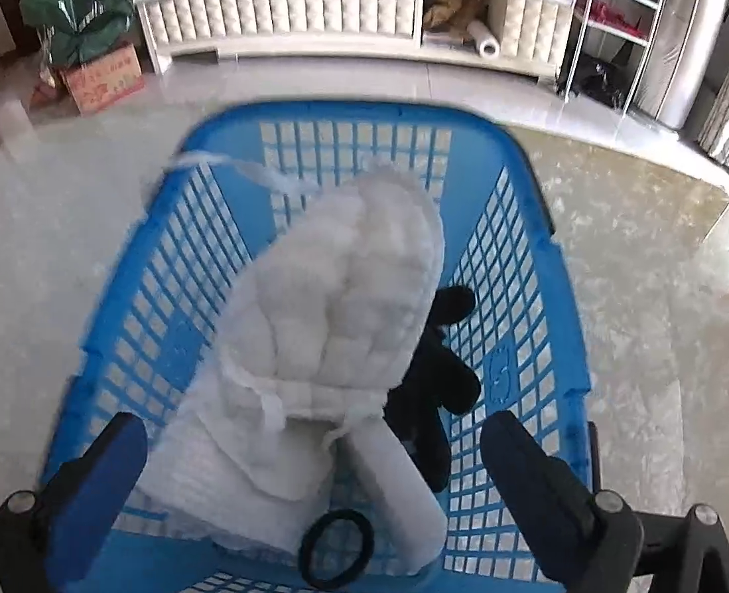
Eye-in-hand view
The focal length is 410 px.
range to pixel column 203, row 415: 14.7 cm
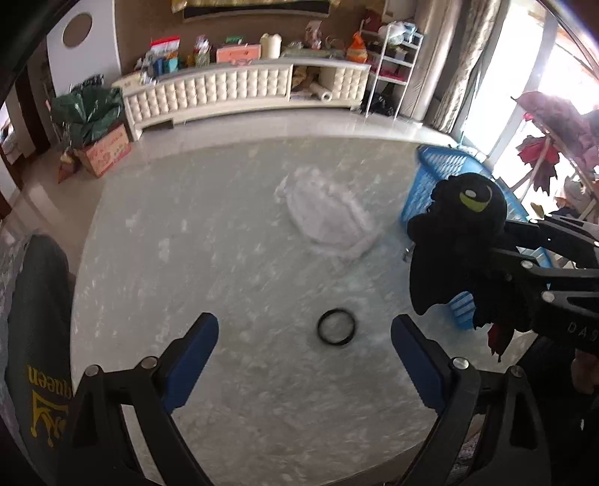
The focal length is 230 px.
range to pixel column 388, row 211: 35.5 cm
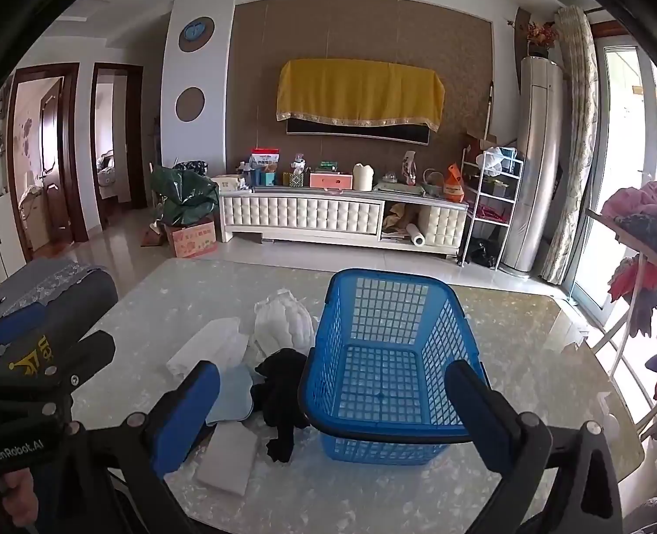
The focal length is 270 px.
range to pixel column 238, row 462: 22.6 cm
